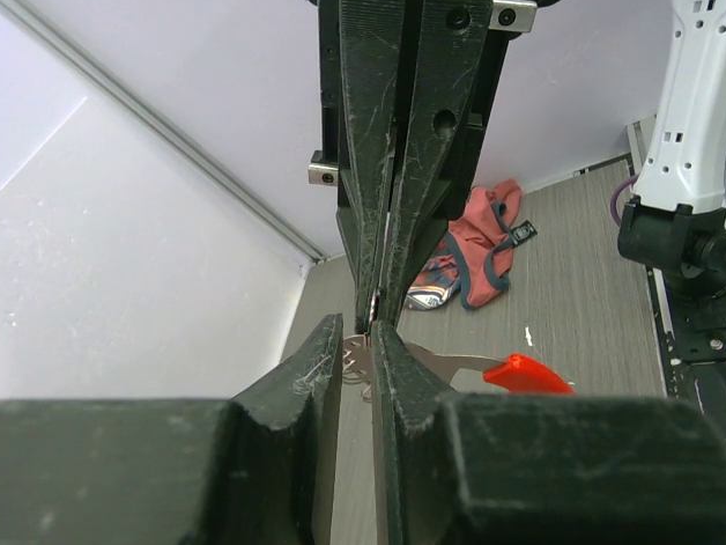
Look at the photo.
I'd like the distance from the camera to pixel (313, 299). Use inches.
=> Depth: 40.5 inches.
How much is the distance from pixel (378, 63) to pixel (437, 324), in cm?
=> roughly 62.2 centimeters
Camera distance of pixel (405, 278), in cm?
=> About 16.4 centimeters from the camera.
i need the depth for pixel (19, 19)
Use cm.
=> It's 75.1 centimeters away.
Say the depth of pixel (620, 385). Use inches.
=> 20.2 inches or so.
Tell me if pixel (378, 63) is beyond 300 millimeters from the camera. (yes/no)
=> no
